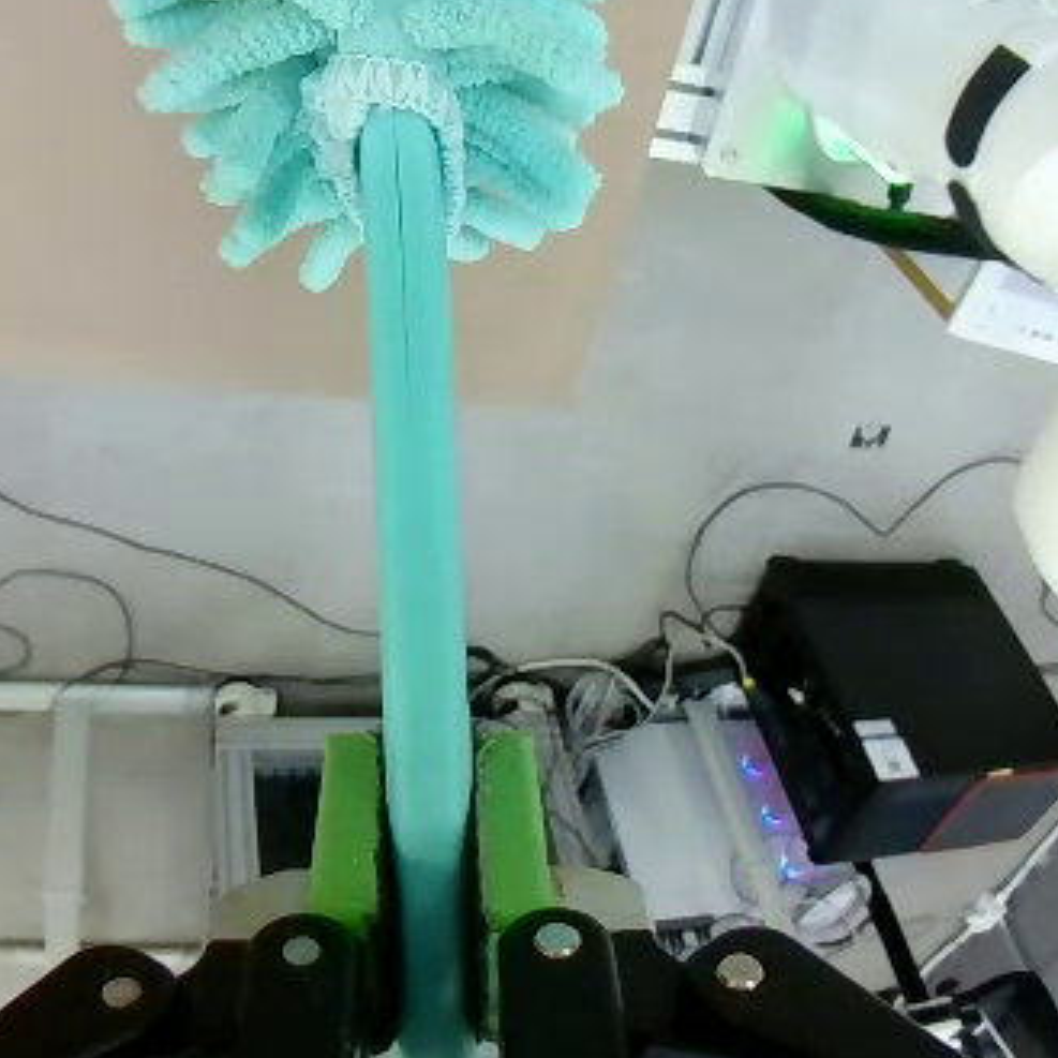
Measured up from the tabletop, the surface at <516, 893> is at 38.7 centimetres.
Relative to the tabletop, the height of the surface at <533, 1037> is 40.8 centimetres.
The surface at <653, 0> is 0.0 centimetres above the tabletop.
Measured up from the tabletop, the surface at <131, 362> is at 0.0 centimetres.
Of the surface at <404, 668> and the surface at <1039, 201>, the surface at <1039, 201> is lower.
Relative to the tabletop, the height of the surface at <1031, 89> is 7.3 centimetres.
